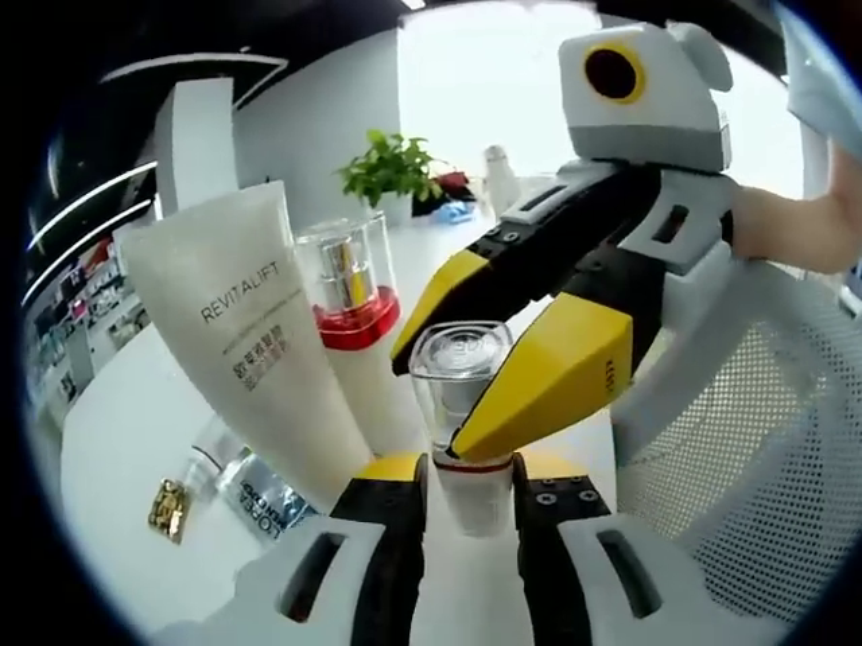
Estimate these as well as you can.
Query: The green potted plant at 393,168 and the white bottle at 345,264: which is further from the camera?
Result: The green potted plant.
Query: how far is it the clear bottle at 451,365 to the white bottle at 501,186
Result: Approx. 89.5 centimetres.
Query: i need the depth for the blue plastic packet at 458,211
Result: Approx. 87.0 centimetres.
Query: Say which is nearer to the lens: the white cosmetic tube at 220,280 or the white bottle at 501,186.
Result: The white cosmetic tube.
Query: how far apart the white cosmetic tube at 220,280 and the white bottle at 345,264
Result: Approx. 5.1 centimetres.
